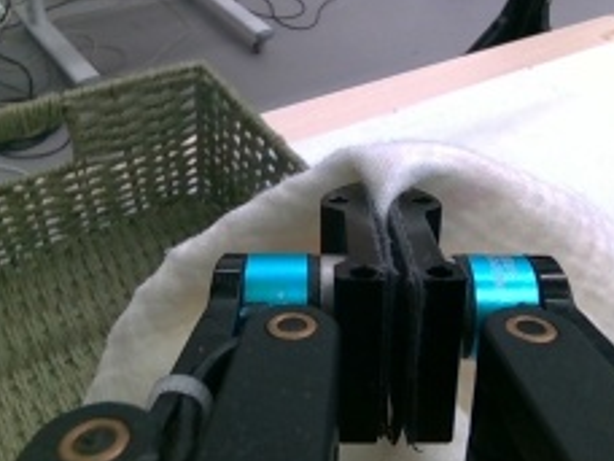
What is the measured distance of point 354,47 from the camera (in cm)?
191.1

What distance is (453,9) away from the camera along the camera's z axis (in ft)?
7.190

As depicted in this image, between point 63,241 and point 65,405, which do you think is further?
point 63,241

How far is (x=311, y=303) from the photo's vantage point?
0.276 feet

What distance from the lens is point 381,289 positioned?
7.9 cm

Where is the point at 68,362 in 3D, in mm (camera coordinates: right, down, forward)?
(-137, 76, 340)

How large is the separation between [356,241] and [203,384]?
33mm

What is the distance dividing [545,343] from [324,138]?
468mm

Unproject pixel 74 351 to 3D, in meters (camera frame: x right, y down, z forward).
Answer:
(-0.136, 0.070, 0.346)

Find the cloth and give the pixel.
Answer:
(556,246)

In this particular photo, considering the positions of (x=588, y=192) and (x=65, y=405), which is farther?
(x=588, y=192)

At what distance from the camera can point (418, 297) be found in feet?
0.256

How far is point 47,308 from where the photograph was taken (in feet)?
1.193

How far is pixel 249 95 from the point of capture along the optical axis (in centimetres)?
164.4

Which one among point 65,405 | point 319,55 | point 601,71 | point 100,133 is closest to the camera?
point 65,405

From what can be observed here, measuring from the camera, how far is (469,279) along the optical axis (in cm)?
8.2

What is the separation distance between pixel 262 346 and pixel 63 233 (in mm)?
361

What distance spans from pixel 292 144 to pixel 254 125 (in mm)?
187
